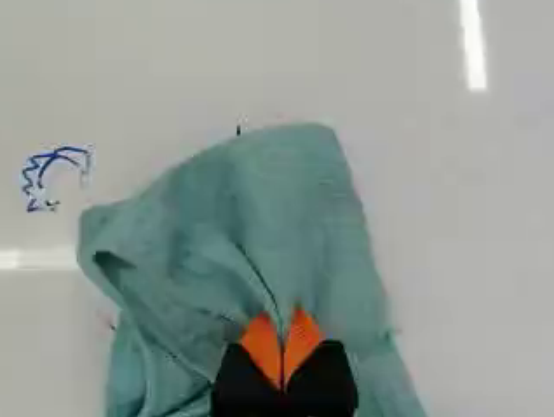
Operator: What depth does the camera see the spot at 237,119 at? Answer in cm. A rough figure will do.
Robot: Its depth is about 25 cm.
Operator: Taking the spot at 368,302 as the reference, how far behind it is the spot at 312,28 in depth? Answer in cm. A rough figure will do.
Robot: About 6 cm.
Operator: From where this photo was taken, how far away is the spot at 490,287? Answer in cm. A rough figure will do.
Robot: Depth: 22 cm.
